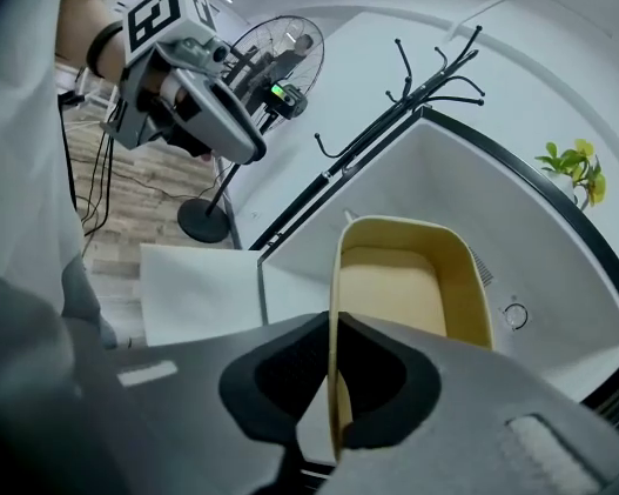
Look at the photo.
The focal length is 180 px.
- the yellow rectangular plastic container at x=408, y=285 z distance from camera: 134 mm
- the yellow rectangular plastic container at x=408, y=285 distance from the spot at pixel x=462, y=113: 895 mm
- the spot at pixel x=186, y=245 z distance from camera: 1092 mm
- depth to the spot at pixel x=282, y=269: 415 mm
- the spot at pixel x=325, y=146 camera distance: 863 mm
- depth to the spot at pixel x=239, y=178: 1441 mm
